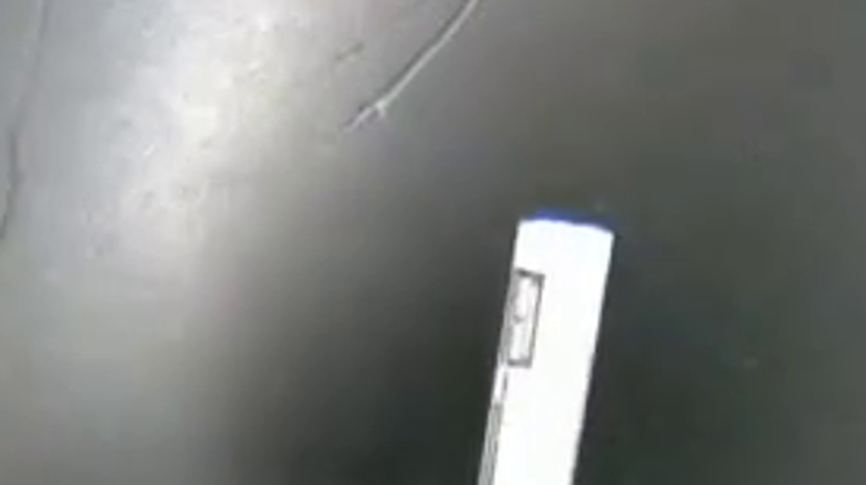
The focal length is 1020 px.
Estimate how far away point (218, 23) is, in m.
0.120
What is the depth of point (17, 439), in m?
0.127
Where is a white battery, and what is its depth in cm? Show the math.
Pixel: (540, 420)
Edges: (489, 406), (580, 421)
Apparent size = √((580 − 489)² + (421 − 406)²) = 92 px
True size ≈ 1.1 cm
Depth = focal length × true size ÷ apparent size = 1020 × 1.1 ÷ 92 = 12.2 cm
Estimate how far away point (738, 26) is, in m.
0.117
